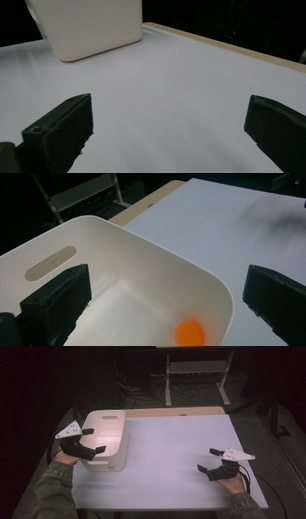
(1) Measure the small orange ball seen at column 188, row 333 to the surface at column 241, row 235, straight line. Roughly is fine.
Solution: 31 cm
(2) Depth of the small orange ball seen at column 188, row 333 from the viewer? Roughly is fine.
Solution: 23 cm
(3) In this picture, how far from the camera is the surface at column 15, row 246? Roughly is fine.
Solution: 115 cm
